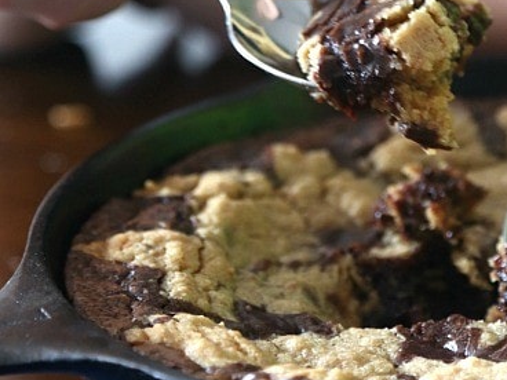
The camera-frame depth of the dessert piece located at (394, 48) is 0.586 meters.
